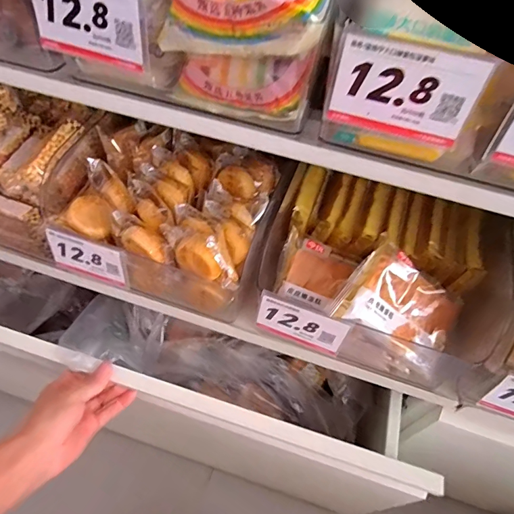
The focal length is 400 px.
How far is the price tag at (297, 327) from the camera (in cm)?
43.4
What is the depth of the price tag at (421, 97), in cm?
27.9
